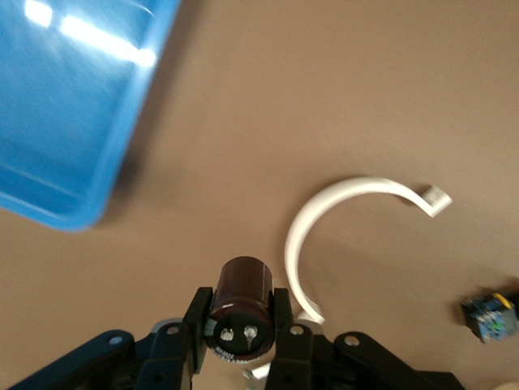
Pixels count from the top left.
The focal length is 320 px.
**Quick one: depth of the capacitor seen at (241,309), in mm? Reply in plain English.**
Seen from the camera, the capacitor seen at (241,309) lies at a depth of 132 mm.

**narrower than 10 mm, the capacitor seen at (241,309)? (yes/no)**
no

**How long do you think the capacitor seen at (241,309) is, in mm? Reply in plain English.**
The longest visible dimension of the capacitor seen at (241,309) is 52 mm.

